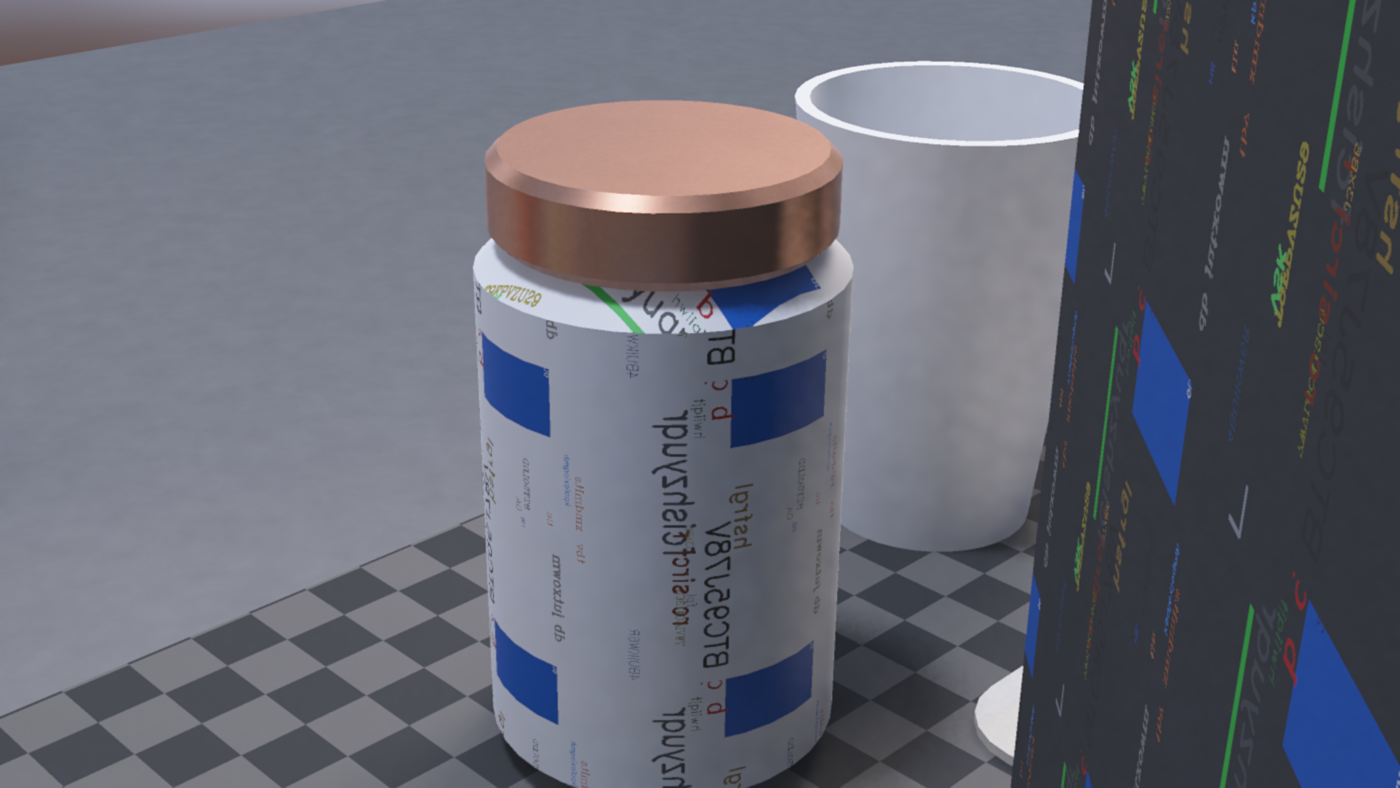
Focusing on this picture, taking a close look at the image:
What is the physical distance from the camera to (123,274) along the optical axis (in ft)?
10.478

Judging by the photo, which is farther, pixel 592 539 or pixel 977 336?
pixel 977 336

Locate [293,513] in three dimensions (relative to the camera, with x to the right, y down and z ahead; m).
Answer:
(-0.553, 0.162, 2.371)

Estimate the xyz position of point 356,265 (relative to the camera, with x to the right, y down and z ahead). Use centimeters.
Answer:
(-64.0, -23.9, 324.9)

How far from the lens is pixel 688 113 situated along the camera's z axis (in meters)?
0.297

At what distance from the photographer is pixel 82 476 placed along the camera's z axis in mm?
2464

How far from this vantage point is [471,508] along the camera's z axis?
2.390m

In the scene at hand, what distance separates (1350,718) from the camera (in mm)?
135

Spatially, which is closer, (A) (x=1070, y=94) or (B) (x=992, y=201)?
(B) (x=992, y=201)

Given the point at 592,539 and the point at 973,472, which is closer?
the point at 592,539

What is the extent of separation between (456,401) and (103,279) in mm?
873

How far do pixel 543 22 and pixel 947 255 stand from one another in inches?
193.37

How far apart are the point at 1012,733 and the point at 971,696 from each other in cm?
1.6

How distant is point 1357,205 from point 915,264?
21.7cm

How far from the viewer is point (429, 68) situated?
460.6 cm

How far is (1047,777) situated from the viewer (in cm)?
26.5

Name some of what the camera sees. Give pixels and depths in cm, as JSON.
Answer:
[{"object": "jar", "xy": [662, 439], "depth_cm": 26.7}]

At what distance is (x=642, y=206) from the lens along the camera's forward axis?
25.5 centimetres
